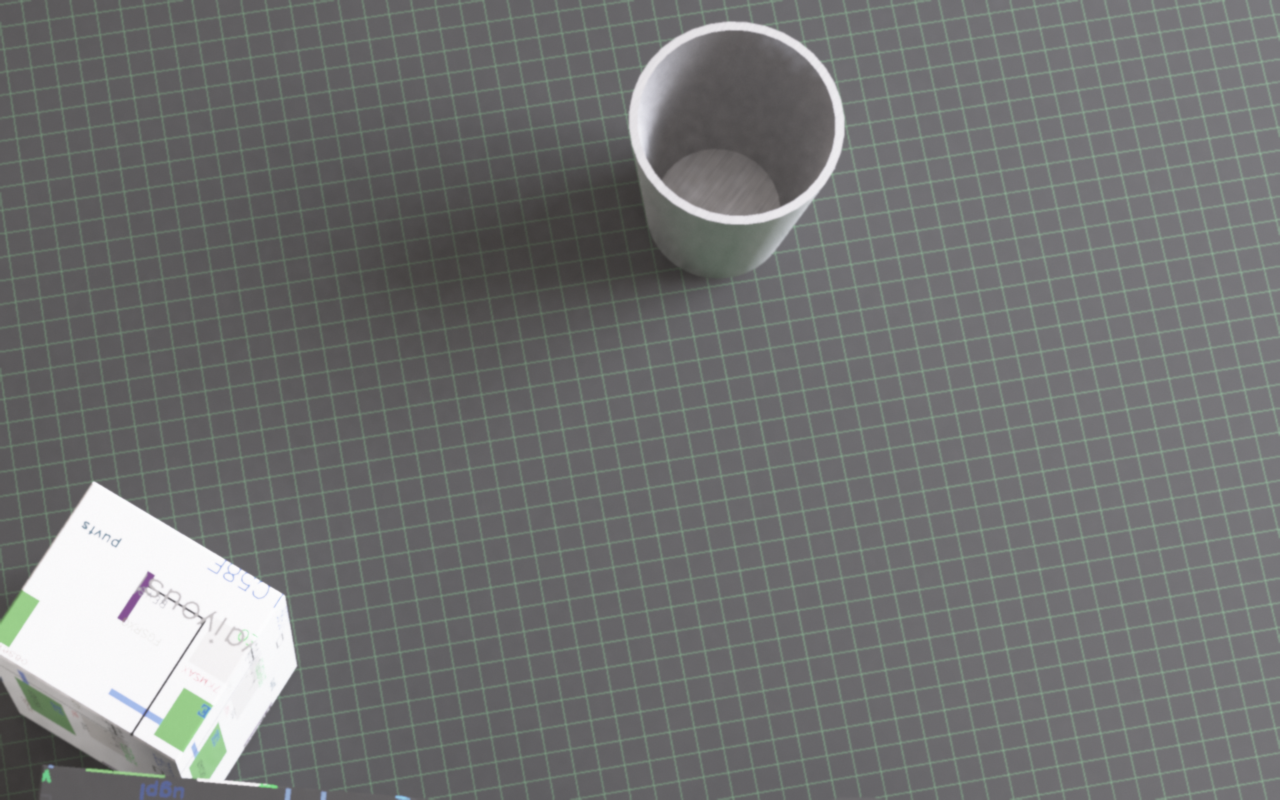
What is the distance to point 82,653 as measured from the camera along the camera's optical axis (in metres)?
1.22

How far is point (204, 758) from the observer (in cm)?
126.1

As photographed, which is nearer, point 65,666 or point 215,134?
point 65,666

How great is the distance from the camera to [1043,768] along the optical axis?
4.413 feet

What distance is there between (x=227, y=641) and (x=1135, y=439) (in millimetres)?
368

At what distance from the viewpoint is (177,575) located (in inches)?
48.47

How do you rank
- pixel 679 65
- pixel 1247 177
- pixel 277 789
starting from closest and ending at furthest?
pixel 277 789, pixel 679 65, pixel 1247 177

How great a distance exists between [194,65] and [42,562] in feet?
0.84

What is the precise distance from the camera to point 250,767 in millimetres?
1329

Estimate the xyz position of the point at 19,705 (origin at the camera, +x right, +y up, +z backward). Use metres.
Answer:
(-0.223, -0.110, -1.311)

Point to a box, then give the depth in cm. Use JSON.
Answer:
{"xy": [144, 645], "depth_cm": 122.4}

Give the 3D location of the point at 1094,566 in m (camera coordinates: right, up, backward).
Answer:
(0.170, -0.062, -1.368)

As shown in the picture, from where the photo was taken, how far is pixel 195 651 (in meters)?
1.22

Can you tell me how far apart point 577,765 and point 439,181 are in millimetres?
232

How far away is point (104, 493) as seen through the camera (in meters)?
1.24

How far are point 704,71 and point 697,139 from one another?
5.4cm

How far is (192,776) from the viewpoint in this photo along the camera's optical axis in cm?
125.8
